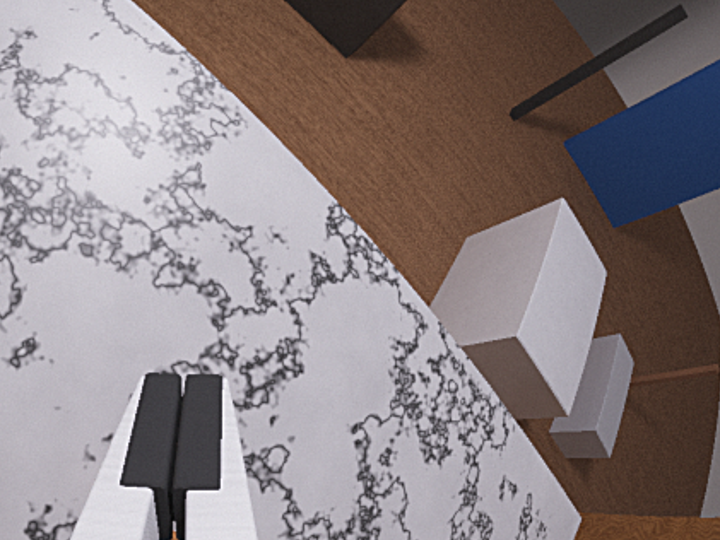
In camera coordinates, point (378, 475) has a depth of 29.7cm.
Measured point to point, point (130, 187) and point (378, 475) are 23.6cm apart.
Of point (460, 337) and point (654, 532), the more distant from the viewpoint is point (460, 337).
